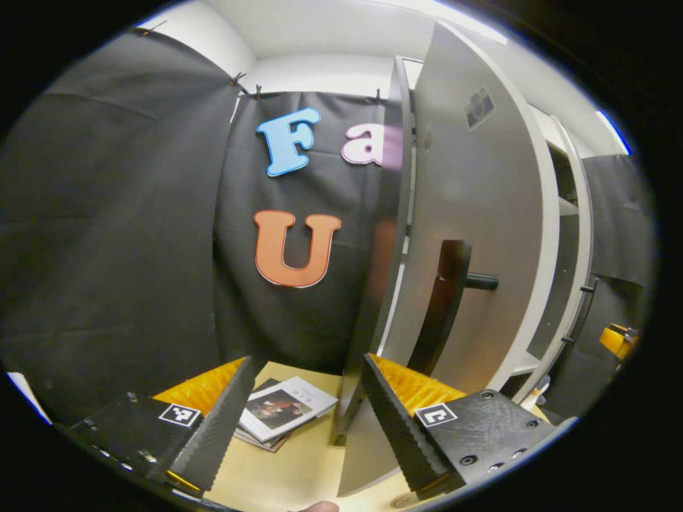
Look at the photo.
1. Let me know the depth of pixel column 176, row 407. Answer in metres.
0.055 m
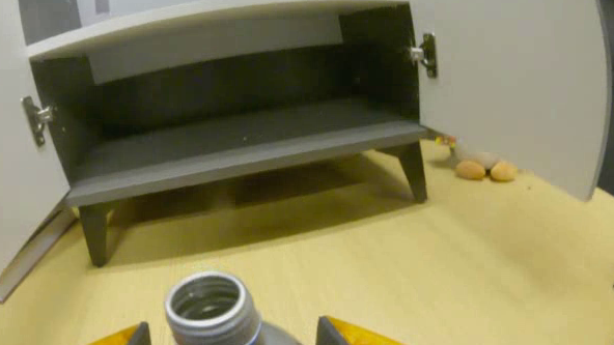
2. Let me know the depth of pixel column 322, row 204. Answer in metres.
0.464 m
